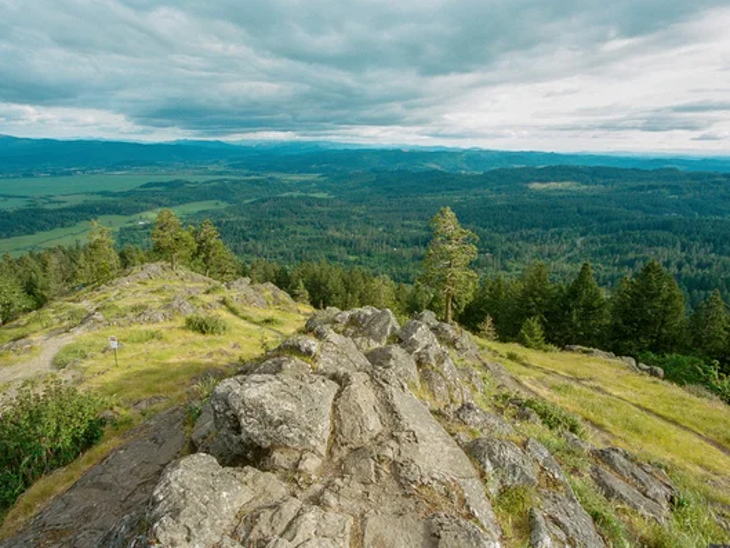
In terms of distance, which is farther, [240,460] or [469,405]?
[469,405]

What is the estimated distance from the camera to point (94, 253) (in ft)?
241

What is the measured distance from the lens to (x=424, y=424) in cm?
1104

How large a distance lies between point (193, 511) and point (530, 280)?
216ft

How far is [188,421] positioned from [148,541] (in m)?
8.24

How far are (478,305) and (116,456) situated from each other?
229 ft

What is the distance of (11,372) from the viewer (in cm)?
2760

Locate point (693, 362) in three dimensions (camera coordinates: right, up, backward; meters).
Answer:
(36.21, -9.80, -46.33)

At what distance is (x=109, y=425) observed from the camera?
17985mm

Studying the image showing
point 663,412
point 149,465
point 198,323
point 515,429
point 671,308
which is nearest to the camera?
point 149,465

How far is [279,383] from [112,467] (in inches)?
274

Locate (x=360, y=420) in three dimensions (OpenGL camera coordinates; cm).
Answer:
(-12, -376, -1044)

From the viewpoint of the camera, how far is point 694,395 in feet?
116

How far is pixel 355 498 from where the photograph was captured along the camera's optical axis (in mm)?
8275

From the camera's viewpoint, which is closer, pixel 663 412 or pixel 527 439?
pixel 527 439

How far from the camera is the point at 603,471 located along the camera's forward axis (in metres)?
13.8

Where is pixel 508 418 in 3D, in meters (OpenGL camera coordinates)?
(6.18, -6.29, -17.84)

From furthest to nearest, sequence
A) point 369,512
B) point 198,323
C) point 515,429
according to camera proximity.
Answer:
point 198,323
point 515,429
point 369,512

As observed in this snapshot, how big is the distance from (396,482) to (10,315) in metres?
81.1

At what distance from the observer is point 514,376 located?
107 feet

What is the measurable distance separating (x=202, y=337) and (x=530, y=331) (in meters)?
40.1

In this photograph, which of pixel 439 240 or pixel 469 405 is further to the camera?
pixel 439 240

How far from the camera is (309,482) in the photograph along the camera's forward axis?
868 centimetres
